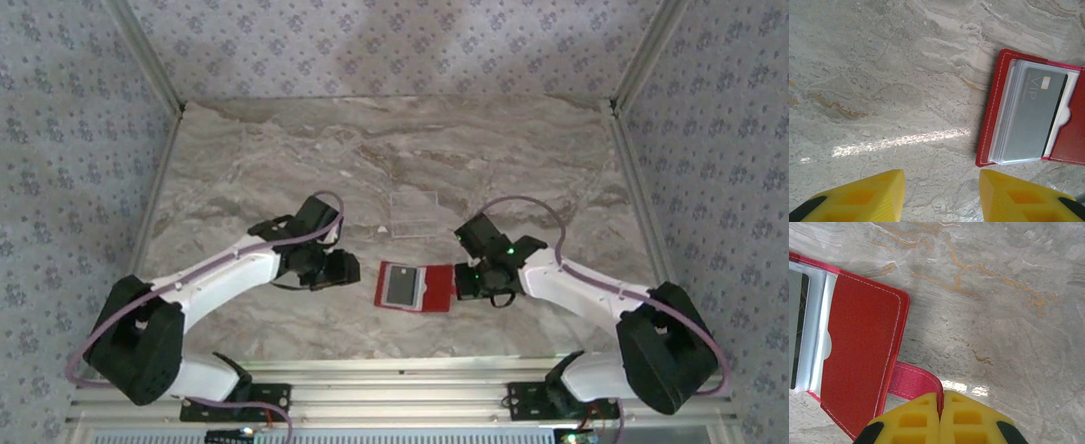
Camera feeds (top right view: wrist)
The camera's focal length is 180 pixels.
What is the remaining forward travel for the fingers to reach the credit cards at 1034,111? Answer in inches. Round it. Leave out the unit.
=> 3
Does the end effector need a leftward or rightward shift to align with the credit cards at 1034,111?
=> right
